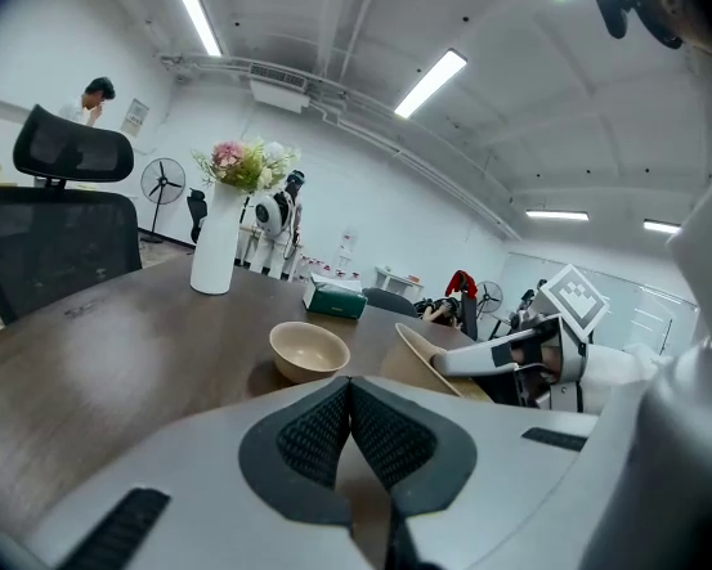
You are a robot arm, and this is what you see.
(1) Looking at this photo, what's the depth of the spot at [247, 160]? In meters, please.
Solution: Approximately 0.28m.
(2) Looking at this photo, what's the depth of the spot at [514, 297]? In meters, please.
Solution: Approximately 3.82m.
(3) Looking at this photo, what's the depth of the spot at [447, 234]? In meters, please.
Solution: Approximately 3.78m.
(4) Looking at this photo, what's the depth of the spot at [309, 438]? In meters, please.
Solution: Approximately 0.07m.
(5) Looking at this photo, what's the depth of the spot at [223, 146]? In meters, please.
Solution: Approximately 0.25m.
